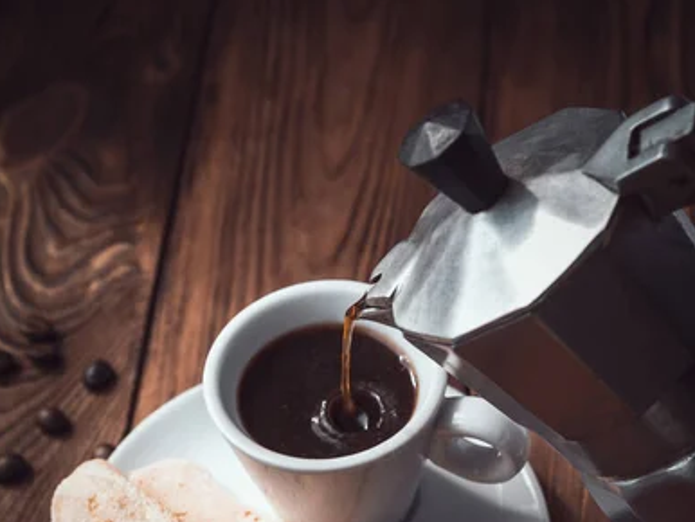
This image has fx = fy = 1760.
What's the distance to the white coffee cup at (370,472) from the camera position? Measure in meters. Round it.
~0.45 meters
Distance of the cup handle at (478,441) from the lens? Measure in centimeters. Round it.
~47 centimeters
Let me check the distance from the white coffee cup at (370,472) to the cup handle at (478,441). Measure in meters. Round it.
~0.03 meters
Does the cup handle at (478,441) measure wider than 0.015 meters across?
yes
